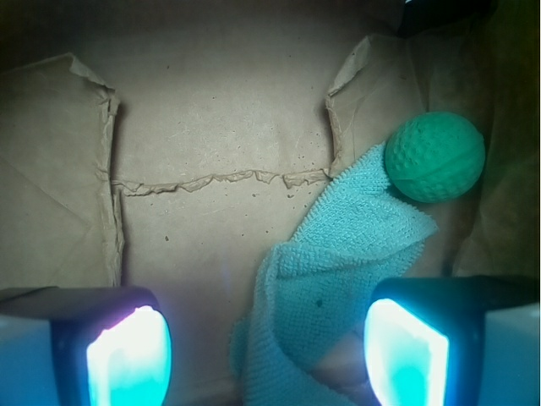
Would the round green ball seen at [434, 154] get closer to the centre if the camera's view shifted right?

Yes

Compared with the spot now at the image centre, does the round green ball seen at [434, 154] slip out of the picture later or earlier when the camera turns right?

Later

